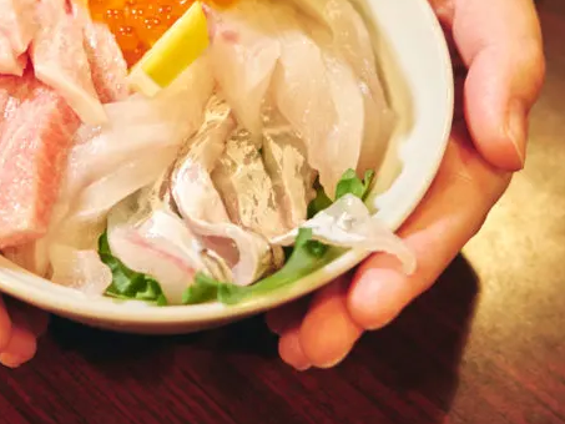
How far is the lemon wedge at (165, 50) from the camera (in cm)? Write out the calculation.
Endpoints: (206, 10), (132, 87)
True size ≈ 2.9 cm
Apparent size = sqrt((206 - 132)^2 + (87 - 10)^2) = 107 px
Focal length ≈ 1080 px
Distance from the camera = focal length * true size / apparent size = 1080 * 2.9 / 107 = 29.3 cm
